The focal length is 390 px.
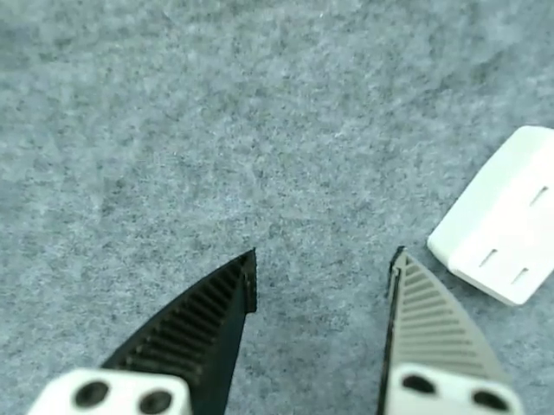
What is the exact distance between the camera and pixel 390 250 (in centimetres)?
13.5

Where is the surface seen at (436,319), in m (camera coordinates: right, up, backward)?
(0.038, -0.027, -0.095)

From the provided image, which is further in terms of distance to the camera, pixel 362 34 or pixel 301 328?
pixel 301 328

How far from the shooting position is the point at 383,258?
0.446ft

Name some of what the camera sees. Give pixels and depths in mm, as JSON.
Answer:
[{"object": "white rectangular outlet socket", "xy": [498, 228], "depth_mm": 112}]

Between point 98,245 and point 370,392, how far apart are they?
0.117m

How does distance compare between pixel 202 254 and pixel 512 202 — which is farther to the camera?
pixel 202 254

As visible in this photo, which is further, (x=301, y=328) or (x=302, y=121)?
(x=301, y=328)

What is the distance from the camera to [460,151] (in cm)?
12.5

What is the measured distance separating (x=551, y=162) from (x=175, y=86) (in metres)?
0.110

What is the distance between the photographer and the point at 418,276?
0.112m

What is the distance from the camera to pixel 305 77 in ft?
0.390

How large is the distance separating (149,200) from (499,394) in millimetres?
109

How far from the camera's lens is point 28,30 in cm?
11.7

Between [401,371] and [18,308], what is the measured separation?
13.8 cm

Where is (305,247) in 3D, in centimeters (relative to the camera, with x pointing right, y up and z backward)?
(1.0, -1.4, -13.6)

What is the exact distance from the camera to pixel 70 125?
12.4 cm

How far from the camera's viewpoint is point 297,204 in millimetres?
131
